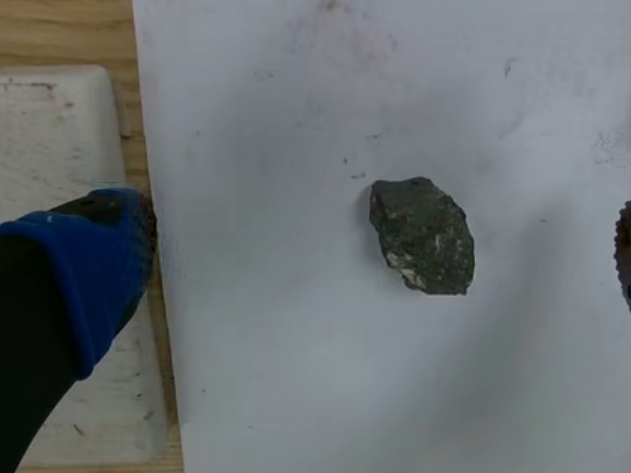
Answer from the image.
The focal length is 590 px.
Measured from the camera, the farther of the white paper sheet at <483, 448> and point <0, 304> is the white paper sheet at <483, 448>.
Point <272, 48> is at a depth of 12.7 cm.
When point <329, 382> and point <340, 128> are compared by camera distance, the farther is point <329, 382>.
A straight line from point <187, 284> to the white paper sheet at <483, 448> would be 9.6 cm long.
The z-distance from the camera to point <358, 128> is 13.4 cm.
